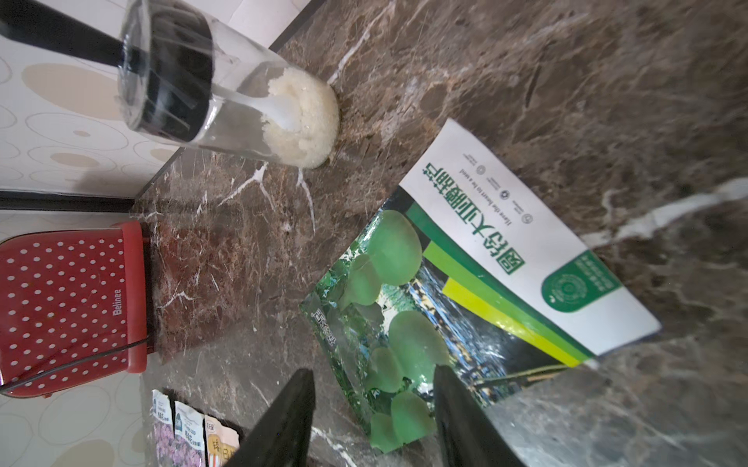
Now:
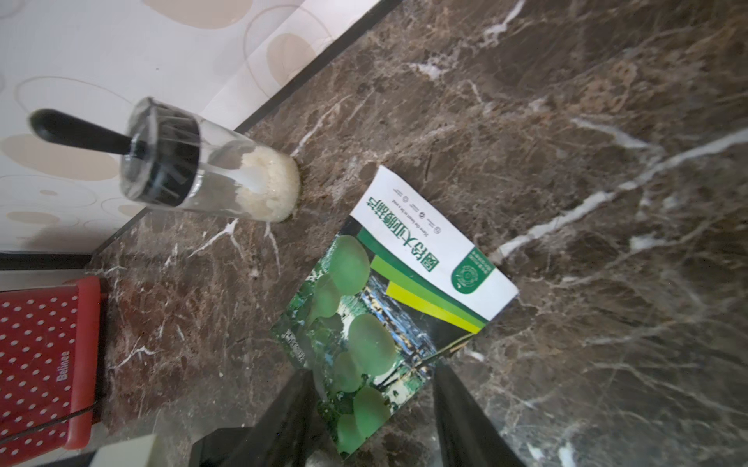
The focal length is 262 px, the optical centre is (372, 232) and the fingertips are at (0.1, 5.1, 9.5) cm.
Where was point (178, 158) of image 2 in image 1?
[184, 71]
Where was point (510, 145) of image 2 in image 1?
[708, 37]
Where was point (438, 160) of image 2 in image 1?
[552, 75]
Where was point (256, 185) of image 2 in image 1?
[286, 120]
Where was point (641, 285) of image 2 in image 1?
out of view
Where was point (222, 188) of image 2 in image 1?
[246, 123]
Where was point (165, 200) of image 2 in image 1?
[174, 132]
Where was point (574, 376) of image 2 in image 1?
out of view
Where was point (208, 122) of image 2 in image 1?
[224, 26]
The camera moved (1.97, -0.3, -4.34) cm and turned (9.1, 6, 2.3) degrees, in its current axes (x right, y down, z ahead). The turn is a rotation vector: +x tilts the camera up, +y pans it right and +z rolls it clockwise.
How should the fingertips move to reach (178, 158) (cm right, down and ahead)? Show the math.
Match in image 1: (184, 71)
Lens distortion: small
With the camera's turn undone = (184, 71) rotated by (-9.1, -6, -2.3) degrees = (151, 121)
Parallax in y = 121 - 158 = -37 px
Pixels from centre = 121 - 232 = -111 px
Depth = (focal length * move down - pixels from centre * move ahead) / parallax = (262 * (-0.3) - (-111) * (-4.34)) / (-37) = (-78.6 - 481.74) / (-37) = -560.34 / (-37) = 15.1 cm
Right of the camera: about -11.2 cm
Down from the camera: about -4.0 cm
From the fingertips = (right, down, depth) - fingertips = (-11.2, -4.0, 15.1) - (0.1, 5.1, 9.5) = (-11.3, -9.1, 5.6) cm
Is that point where the fingertips would close? no
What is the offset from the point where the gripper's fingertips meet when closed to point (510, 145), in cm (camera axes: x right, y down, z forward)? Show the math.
Match in image 1: (708, 37)
Lens distortion: small
With the camera's turn undone = (708, 37) rotated by (-9.1, -6, -2.3) degrees = (613, 102)
Parallax in x = 613 - 510 = 103 px
Pixels from centre = 613 - 372 = 241 px
Depth = (focal length * move right - pixels from centre * move ahead) / parallax = (262 * 1.97 - 241 * (-4.34)) / 103 = (516.14 - (-1045.94)) / 103 = 1562.08 / 103 = 15.2 cm
Right of the camera: about 8.0 cm
Down from the camera: about -4.7 cm
From the fingertips = (right, down, depth) - fingertips = (8.0, -4.7, 15.2) - (0.1, 5.1, 9.5) = (7.9, -9.8, 5.7) cm
Is that point where the fingertips would close? no
